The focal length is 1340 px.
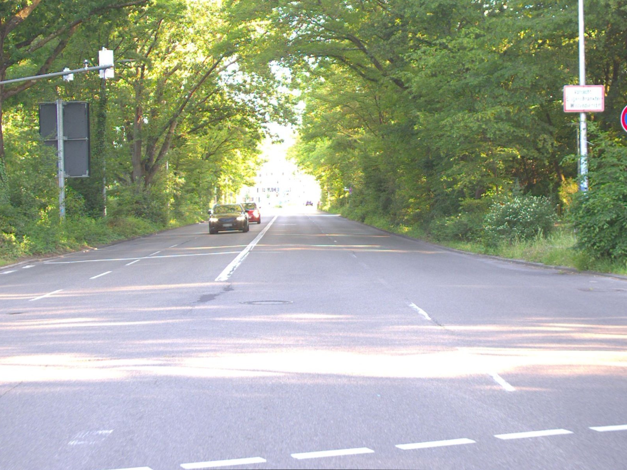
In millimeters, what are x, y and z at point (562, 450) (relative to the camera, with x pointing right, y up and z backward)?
(1545, -1331, -8353)

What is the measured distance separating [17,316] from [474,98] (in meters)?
26.3

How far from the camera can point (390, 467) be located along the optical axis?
26.0ft

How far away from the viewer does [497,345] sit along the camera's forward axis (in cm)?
1422

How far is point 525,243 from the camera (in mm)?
35277

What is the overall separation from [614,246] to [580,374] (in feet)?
49.9

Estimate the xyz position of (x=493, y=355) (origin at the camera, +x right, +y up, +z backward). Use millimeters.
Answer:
(1790, -1188, -13390)

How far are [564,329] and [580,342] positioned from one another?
145cm

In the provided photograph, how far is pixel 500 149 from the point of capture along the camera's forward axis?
41226 mm

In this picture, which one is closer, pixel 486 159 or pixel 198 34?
pixel 486 159

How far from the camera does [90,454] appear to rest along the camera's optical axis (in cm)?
838

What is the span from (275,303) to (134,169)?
50856mm

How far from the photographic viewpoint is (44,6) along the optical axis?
147ft

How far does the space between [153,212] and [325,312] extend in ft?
199

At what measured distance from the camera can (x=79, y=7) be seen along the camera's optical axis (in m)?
45.1

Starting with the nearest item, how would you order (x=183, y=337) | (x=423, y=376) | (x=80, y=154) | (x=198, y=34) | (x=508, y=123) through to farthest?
(x=423, y=376)
(x=183, y=337)
(x=508, y=123)
(x=80, y=154)
(x=198, y=34)

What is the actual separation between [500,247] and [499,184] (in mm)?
7540

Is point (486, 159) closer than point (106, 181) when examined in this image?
Yes

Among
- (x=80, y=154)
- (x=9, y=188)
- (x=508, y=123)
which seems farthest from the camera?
(x=80, y=154)

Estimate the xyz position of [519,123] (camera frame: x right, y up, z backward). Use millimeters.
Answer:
(6122, 3313, -40032)

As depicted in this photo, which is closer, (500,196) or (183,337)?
(183,337)

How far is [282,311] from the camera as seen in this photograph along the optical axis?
725 inches

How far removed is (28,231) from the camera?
42247 millimetres
